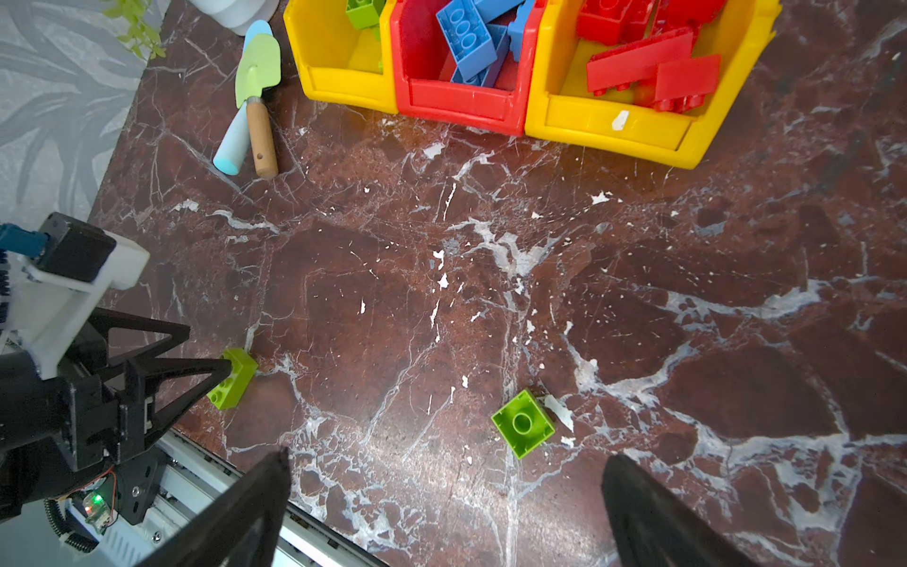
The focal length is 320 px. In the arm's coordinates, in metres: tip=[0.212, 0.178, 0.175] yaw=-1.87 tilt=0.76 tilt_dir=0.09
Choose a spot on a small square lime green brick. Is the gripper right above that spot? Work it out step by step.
Small square lime green brick: pixel (524, 424)
Going straight down, the gripper lands at: (506, 406)
Offset right in the picture ≈ 0.011 m
Offset up in the picture ≈ -0.011 m
Picture right, in the arm's axes = (cos(yaw), sin(yaw)) = (cos(-1.87), sin(-1.87)) = (-0.295, -0.956)
Picture up, in the arm's axes = (-sin(yaw), cos(yaw)) = (0.956, -0.295)
Move = offset right × picture right + offset up × picture up = 0.011 × (-0.295, -0.956) + (-0.011) × (0.956, -0.295) = (-0.014, -0.007) m
New position = tip + move = (0.212, 0.178) + (-0.014, -0.007) = (0.198, 0.171) m
Distance to move = √((-0.014)² + (-0.007)²) = 0.016 m
Lined up (within 0.02 m)? 0.016 < 0.02, so yes
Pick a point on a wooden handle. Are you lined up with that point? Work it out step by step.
Wooden handle: pixel (260, 123)
Going straight down, the gripper lands at: (506, 406)
Offset right in the picture ≈ -0.262 m
Offset up in the picture ≈ 0.279 m
Picture right, in the arm's axes = (cos(yaw), sin(yaw)) = (cos(-1.87), sin(-1.87)) = (-0.295, -0.956)
Picture up, in the arm's axes = (-sin(yaw), cos(yaw)) = (0.956, -0.295)
Move = offset right × picture right + offset up × picture up = -0.262 × (-0.295, -0.956) + 0.279 × (0.956, -0.295) = (0.344, 0.168) m
New position = tip + move = (0.212, 0.178) + (0.344, 0.168) = (0.556, 0.346) m
Distance to move = √(0.344² + 0.168²) = 0.383 m
Lined up (within 0.02 m)? 0.383 ≥ 0.02, so no
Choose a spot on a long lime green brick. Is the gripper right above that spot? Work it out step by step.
Long lime green brick: pixel (225, 396)
Going straight down, the gripper lands at: (506, 406)
Offset right in the picture ≈ -0.276 m
Offset up in the picture ≈ 0.000 m
Picture right, in the arm's axes = (cos(yaw), sin(yaw)) = (cos(-1.87), sin(-1.87)) = (-0.295, -0.956)
Picture up, in the arm's axes = (-sin(yaw), cos(yaw)) = (0.956, -0.295)
Move = offset right × picture right + offset up × picture up = -0.276 × (-0.295, -0.956) + 0.000 × (0.956, -0.295) = (0.081, 0.264) m
New position = tip + move = (0.212, 0.178) + (0.081, 0.264) = (0.293, 0.442) m
Distance to move = √(0.081² + 0.264²) = 0.276 m
Lined up (within 0.02 m)? 0.276 ≥ 0.02, so no
